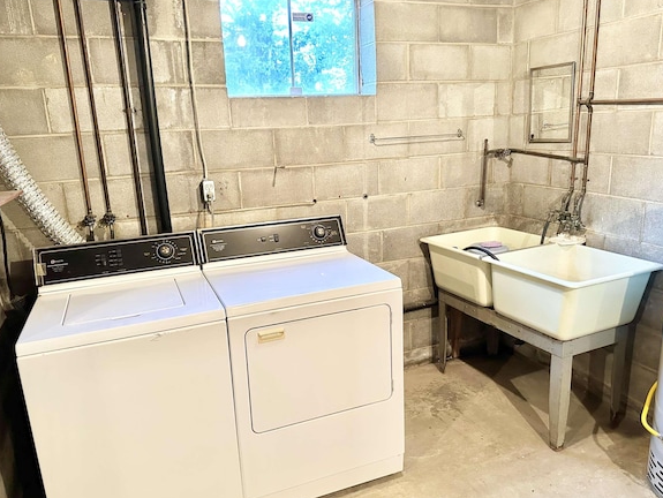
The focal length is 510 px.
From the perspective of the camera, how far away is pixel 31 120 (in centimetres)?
215

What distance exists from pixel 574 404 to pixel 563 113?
4.99ft

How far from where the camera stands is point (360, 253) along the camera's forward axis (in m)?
2.84

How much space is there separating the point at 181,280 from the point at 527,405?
6.09 feet

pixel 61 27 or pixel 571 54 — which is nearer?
pixel 61 27

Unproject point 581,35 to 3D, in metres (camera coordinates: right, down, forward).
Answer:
(1.24, -1.06, 2.52)

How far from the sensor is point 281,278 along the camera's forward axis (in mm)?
2048

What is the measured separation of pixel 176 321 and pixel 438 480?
1.29 meters

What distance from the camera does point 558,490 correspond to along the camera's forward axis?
203cm

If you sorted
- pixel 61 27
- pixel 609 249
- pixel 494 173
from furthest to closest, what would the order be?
pixel 494 173 > pixel 609 249 > pixel 61 27

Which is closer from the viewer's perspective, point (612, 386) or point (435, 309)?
point (612, 386)

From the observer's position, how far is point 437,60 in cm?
280

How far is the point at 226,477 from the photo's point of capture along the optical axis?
1.82 metres

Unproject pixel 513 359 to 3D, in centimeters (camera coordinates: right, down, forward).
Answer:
(114, 69, 318)

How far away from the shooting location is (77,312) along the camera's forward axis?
5.76 ft

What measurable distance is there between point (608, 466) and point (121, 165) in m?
2.50

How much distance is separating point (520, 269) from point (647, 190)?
28.3 inches

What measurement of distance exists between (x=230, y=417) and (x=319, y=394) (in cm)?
34

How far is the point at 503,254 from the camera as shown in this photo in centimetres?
255

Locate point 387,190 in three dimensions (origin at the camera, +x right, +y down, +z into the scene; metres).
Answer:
(0.31, -0.32, 2.83)

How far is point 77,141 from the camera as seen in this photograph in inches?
87.6

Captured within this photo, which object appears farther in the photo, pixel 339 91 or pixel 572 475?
pixel 339 91

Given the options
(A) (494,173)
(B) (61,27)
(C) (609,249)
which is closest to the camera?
(B) (61,27)
